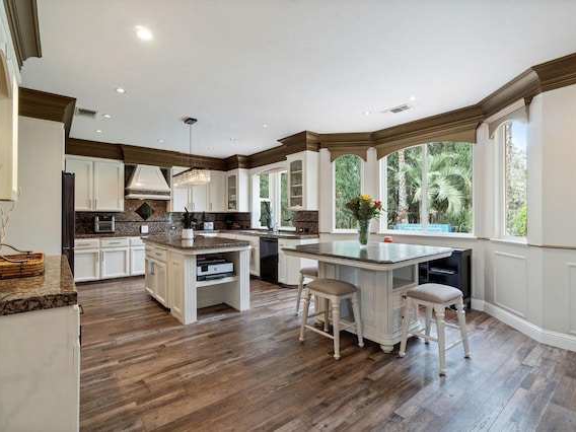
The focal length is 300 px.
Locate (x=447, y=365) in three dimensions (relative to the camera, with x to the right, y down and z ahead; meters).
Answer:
(1.30, 1.22, 2.49)

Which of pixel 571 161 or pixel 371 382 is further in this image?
pixel 571 161

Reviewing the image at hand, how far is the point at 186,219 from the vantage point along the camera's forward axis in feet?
13.1

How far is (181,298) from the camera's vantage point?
3497mm

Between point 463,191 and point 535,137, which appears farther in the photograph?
point 463,191

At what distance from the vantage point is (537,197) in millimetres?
2999

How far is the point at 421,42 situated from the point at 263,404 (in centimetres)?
296

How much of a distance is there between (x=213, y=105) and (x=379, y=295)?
118 inches

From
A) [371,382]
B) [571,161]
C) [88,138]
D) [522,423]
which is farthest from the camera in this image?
[88,138]

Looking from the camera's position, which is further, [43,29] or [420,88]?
[420,88]

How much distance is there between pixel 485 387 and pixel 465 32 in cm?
264

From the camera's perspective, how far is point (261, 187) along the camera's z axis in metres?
7.16

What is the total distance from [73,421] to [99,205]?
5.48 metres

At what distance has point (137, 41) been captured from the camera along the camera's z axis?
2449 millimetres

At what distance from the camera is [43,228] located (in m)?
3.60

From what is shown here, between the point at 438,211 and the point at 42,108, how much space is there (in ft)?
17.5

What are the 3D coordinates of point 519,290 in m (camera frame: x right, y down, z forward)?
(2.49, 0.80, 3.29)

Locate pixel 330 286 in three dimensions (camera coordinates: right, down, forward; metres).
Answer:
(0.38, 0.64, 2.78)

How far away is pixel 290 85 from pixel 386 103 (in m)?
1.34

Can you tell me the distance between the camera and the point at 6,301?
1.08 metres

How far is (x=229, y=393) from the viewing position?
2104 millimetres

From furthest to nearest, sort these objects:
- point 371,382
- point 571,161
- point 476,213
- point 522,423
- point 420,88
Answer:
1. point 476,213
2. point 420,88
3. point 571,161
4. point 371,382
5. point 522,423

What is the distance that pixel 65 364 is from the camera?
3.91ft
